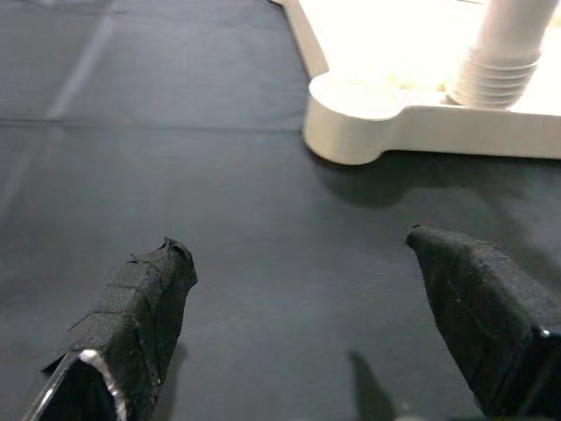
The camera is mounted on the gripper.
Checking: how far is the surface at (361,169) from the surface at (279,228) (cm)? approx 8.1 cm
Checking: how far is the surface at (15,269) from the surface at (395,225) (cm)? approx 19.6 cm
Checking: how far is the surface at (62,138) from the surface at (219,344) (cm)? approx 17.5 cm
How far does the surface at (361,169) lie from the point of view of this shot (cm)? It's about 24.5 cm away.
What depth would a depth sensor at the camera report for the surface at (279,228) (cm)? 20.0 cm from the camera.
